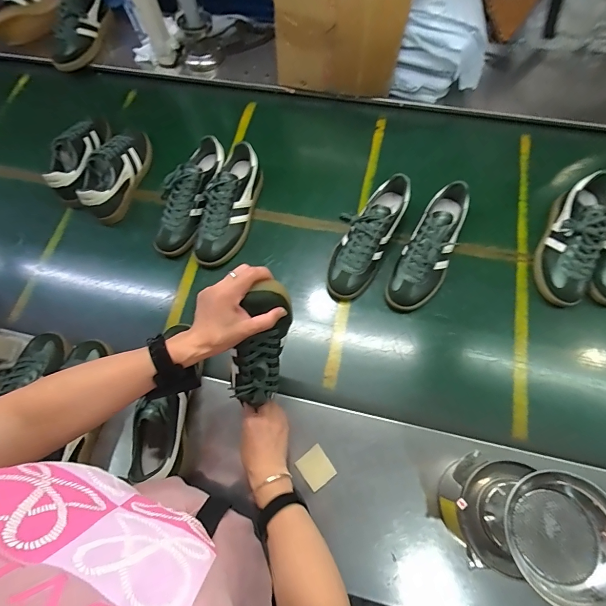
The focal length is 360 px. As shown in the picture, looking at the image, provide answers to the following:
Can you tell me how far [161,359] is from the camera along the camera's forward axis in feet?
1.38

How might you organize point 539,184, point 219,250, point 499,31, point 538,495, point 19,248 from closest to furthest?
1. point 538,495
2. point 219,250
3. point 19,248
4. point 539,184
5. point 499,31

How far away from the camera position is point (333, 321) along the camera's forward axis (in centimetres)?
72.8

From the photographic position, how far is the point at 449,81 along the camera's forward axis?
0.85m

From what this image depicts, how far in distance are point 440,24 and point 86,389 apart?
3.033ft

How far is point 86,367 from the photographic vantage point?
41.2 cm

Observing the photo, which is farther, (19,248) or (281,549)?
(19,248)

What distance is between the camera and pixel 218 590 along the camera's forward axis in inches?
10.81

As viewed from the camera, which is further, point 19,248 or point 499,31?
point 499,31

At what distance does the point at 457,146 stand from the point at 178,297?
79.4 cm

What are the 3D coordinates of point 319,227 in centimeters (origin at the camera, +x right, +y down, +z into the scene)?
(3.8, -17.1, 80.9)

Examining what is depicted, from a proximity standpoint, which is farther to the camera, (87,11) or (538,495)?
(87,11)

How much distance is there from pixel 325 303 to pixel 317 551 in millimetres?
441

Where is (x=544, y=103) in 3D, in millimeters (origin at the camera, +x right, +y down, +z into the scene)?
(726, -600, 1076)

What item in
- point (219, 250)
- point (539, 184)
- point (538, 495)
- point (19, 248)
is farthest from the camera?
point (539, 184)

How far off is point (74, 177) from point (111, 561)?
31.66 inches

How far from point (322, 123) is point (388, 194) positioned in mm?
330

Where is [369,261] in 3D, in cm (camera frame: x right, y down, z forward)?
(13.3, -8.2, 71.2)

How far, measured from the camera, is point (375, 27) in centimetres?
76.1

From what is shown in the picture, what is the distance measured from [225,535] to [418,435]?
34.1 cm

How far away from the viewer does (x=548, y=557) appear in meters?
0.39

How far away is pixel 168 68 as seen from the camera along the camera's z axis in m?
0.94

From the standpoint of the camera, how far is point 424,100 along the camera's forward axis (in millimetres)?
895
